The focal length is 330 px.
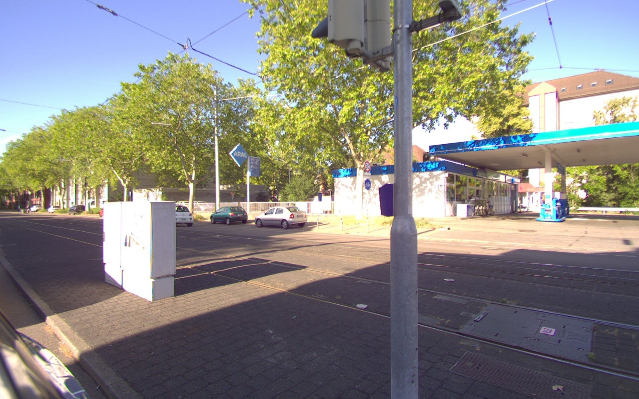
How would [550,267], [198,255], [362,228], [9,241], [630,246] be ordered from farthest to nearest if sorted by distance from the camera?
[362,228], [9,241], [630,246], [198,255], [550,267]

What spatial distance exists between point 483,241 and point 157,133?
29821mm

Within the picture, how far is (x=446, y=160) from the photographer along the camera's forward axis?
2536 cm

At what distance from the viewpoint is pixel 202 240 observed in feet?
42.2

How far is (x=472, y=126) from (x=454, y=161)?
3959 cm

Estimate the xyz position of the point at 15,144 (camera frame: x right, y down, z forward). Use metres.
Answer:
(-55.09, -9.71, 61.17)

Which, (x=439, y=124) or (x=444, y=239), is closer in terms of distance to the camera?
(x=444, y=239)

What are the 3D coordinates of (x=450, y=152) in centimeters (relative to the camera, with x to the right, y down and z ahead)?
(911, -297, 2229)

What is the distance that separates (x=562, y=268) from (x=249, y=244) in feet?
28.1

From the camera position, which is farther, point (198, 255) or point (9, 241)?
point (9, 241)

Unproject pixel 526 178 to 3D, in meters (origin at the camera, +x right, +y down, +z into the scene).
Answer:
(35.72, -3.32, 56.14)

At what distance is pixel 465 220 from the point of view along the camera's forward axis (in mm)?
21871

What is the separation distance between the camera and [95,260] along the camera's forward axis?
27.6ft

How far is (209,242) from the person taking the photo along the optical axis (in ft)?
39.4

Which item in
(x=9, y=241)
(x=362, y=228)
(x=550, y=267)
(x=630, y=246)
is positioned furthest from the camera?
(x=362, y=228)

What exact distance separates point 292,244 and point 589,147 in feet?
67.4

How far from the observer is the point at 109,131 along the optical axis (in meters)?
37.8

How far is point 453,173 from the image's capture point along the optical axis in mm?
23950

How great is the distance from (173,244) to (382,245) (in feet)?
25.0

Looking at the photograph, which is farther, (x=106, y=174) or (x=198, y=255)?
(x=106, y=174)

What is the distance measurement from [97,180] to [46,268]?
4433 cm

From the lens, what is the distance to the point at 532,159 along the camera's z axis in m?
26.3

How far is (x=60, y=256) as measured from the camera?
9122 mm
